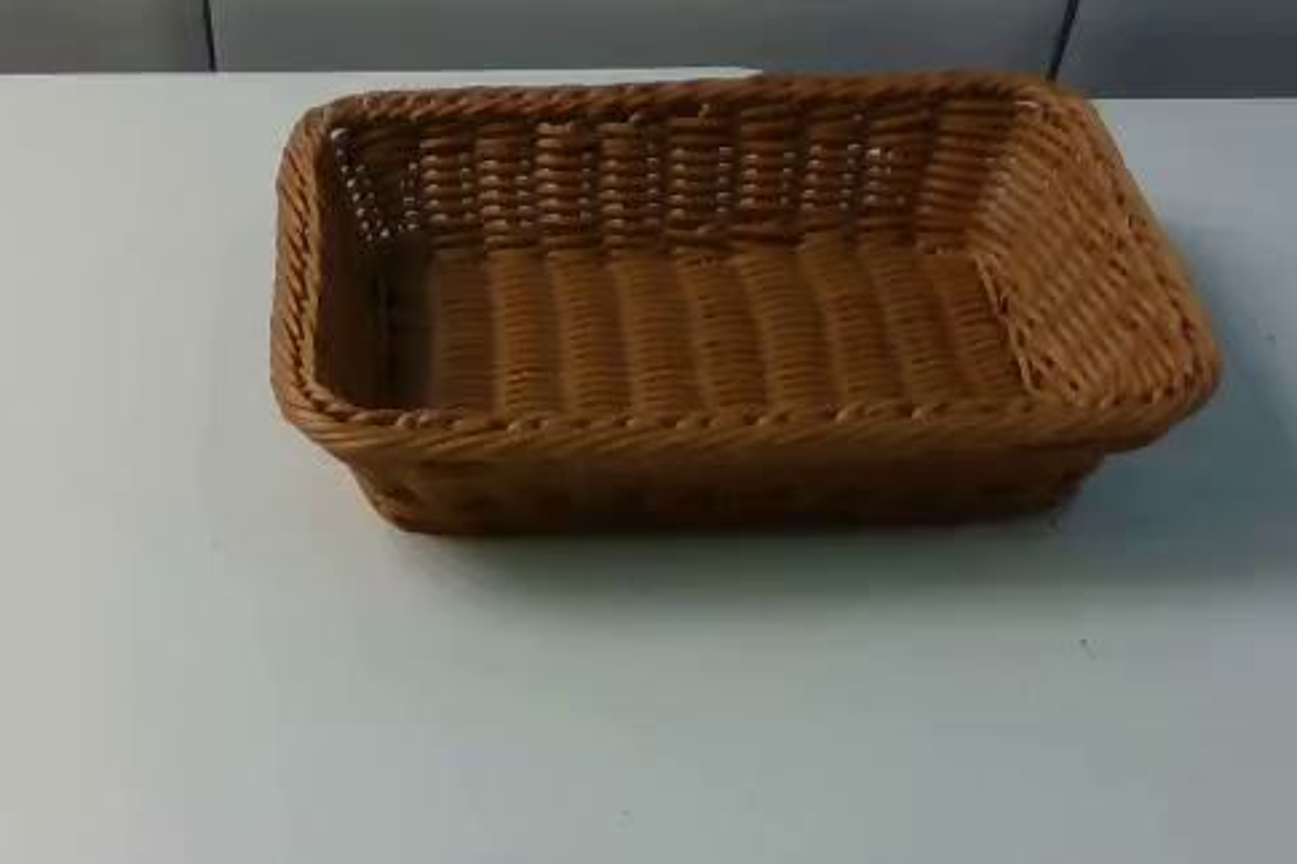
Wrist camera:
Query: how long the basket is?
(A) 62.3 cm
(B) 29.8 cm
Result: B
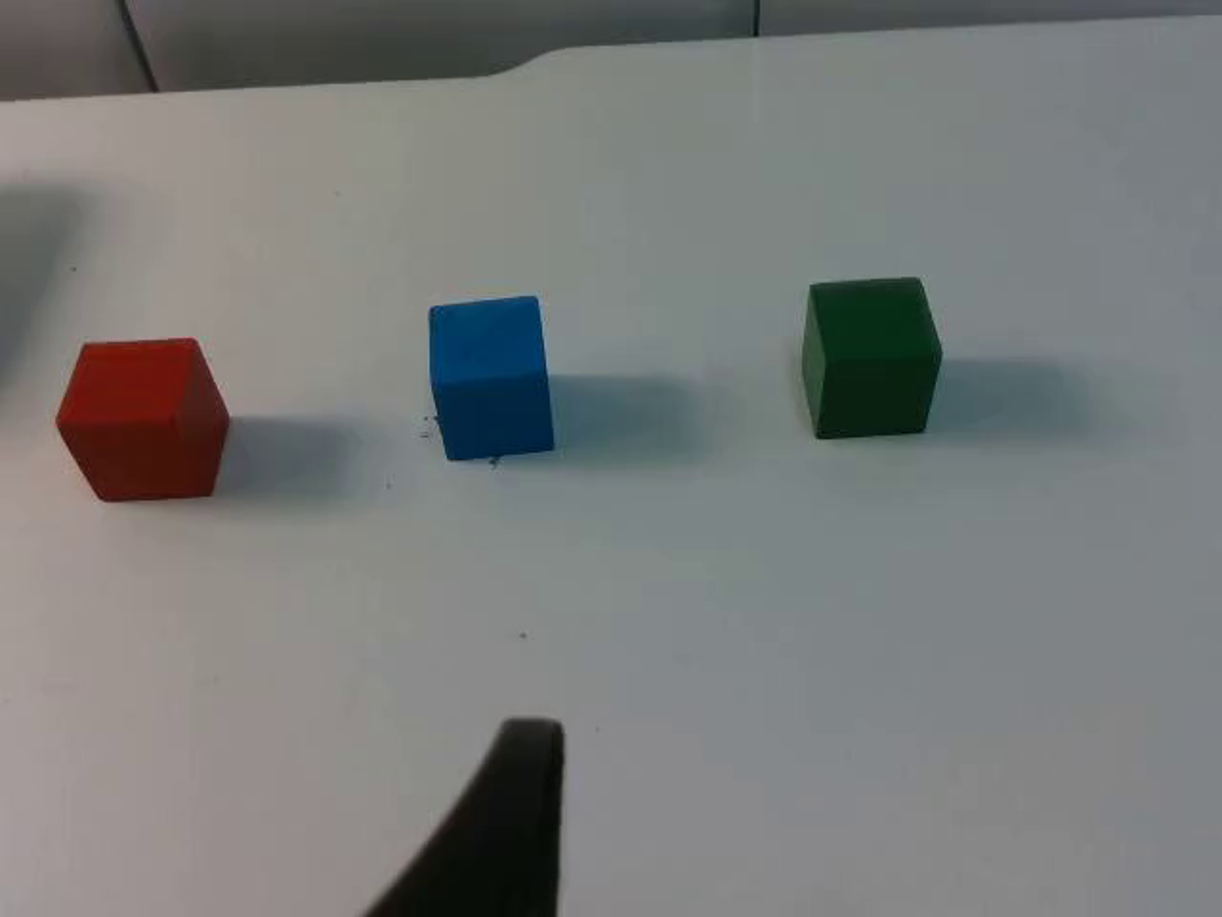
Query: how long the blue cube near column 491, row 375 is?
(A) 14.6 cm
(B) 6.9 cm
Result: B
